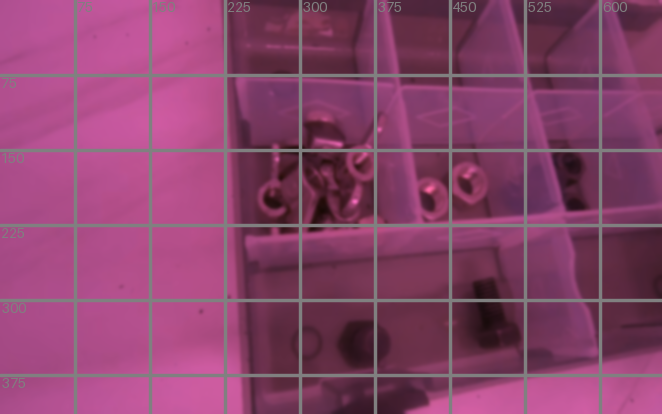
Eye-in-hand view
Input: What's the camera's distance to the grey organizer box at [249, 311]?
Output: approximately 15.0 cm
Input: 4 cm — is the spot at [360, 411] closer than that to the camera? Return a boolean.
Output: false
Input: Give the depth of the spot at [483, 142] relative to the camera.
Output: approximately 23.0 cm
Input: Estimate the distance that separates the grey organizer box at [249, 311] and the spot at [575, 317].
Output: approximately 14.5 cm
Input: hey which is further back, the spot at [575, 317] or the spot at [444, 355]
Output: the spot at [444, 355]
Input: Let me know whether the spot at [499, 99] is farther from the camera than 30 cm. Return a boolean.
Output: false
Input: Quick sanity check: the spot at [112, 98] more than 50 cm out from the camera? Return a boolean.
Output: false
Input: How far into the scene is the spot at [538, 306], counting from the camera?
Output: approximately 18.5 cm
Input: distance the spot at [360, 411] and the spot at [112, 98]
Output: approximately 20.4 cm
